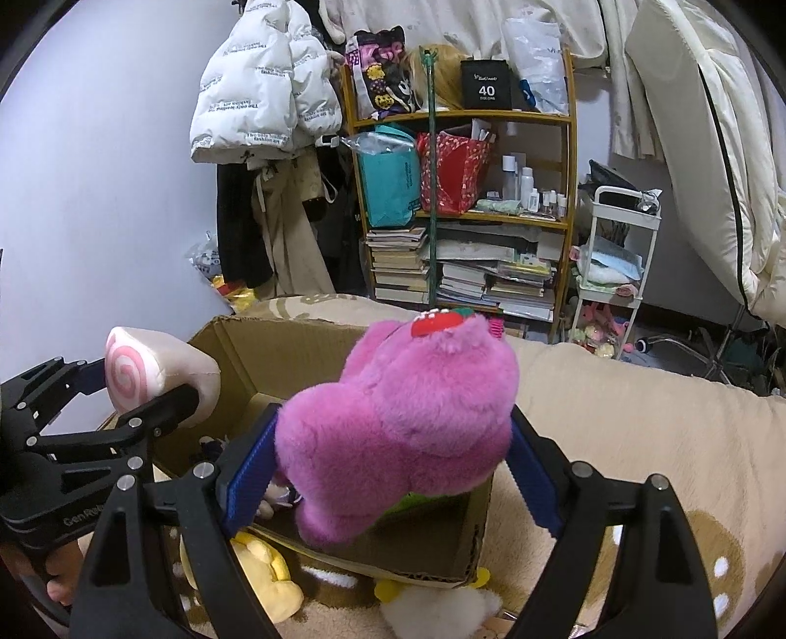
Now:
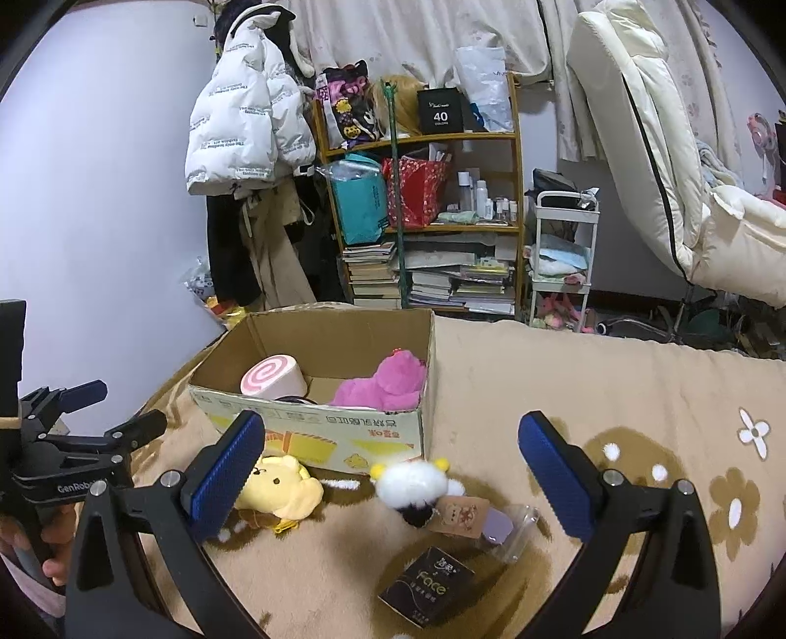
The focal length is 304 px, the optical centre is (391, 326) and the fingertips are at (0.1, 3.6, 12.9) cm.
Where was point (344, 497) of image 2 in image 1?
[334, 598]
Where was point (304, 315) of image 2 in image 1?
[292, 329]
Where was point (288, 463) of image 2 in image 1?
[256, 551]
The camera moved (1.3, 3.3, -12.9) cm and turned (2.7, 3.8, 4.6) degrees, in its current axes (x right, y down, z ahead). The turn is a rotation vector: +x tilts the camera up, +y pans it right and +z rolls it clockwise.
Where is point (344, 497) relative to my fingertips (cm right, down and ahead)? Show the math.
Same point in image 1: (334, 598)
Lens distortion: too large to triangulate
Depth ≈ 26.8 cm
Right of the camera ≈ -4.8 cm
Down from the camera ≈ 17.2 cm
Offset = (right, down, depth) - fingertips = (-4.8, 17.2, 26.8) - (0.1, 3.6, 12.9) = (-4.9, 13.6, 13.9) cm
Between the fingers? no
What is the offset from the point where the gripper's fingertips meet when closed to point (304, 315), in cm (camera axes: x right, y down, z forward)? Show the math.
Same point in image 1: (292, 329)
Lens distortion: small
Without the rotation = (292, 329) rotated by (-2.7, -3.8, -4.6) degrees = (270, 353)
Disparity in y = 353 - 315 = 38 px
Pixels from centre = 353 - 326 = 27 px
Depth = (focal length · move down - pixels from centre · move ahead) / disparity = (304 · 3.3 - 27 · (-12.9)) / 38 = (1003.2 - (-348.3)) / 38 = 1351.5 / 38 = 35.6 cm
Right of the camera ≈ -10.5 cm
Down from the camera ≈ -1.3 cm
Offset = (right, down, depth) - fingertips = (-10.5, -1.3, 35.6) - (0.1, 3.6, 12.9) = (-10.6, -4.9, 22.7) cm
Between the fingers? no
